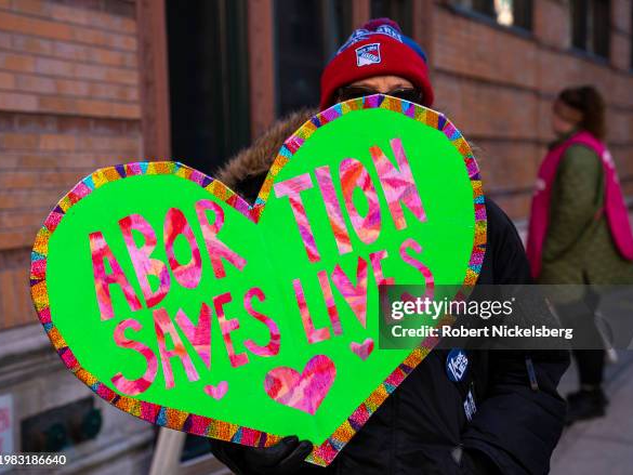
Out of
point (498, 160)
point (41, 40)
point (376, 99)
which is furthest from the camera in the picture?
point (498, 160)

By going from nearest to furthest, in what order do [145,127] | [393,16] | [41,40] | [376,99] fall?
1. [376,99]
2. [41,40]
3. [145,127]
4. [393,16]

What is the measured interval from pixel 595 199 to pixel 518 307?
2455mm

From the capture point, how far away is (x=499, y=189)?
762cm

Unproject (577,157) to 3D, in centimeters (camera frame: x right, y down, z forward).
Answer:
(139, -43, 365)

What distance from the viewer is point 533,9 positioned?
8318 millimetres

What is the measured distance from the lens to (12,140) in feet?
9.85

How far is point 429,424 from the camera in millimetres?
1389

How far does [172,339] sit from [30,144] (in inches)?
81.2

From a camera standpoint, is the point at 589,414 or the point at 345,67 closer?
the point at 345,67

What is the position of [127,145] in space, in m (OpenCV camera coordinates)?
(-0.98, -0.48, 3.54)

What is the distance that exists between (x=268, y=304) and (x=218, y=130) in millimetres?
2958

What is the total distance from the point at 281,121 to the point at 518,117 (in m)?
6.89

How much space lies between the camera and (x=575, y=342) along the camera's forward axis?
155 inches

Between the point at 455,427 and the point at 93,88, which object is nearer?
the point at 455,427

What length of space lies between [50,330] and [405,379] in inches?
28.2

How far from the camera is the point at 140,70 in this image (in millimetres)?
3570

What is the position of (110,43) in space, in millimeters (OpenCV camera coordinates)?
(-1020, -961, 3404)

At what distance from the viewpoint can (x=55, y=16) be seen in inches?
124

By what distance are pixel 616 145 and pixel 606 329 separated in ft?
30.5

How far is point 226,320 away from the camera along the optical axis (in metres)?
1.42

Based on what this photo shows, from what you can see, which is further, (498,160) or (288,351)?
(498,160)

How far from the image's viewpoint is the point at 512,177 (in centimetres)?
796
